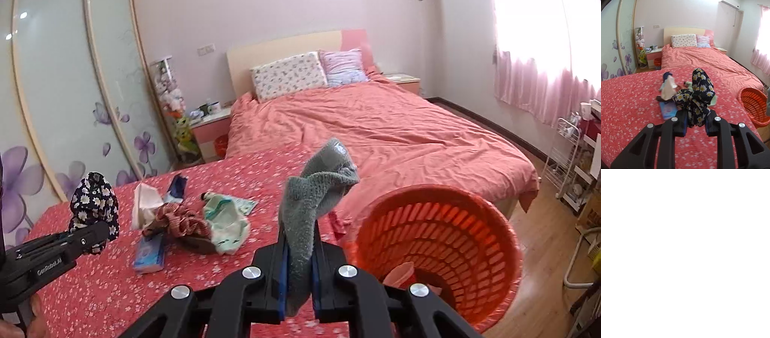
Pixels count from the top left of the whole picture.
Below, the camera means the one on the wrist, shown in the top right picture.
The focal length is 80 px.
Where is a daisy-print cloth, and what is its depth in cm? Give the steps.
Location: (699, 95)
Edge pixels: (680, 108), (713, 88)
Span in pixels = √((713 - 680)² + (108 - 88)²) = 39 px
True span ≈ 4.9 cm
Distance from the camera = focal length · true span / span in pixels = 80 · 4.9 / 39 = 10.1 cm
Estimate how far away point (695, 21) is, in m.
1.761
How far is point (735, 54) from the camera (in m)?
2.765
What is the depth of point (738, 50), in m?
2.589
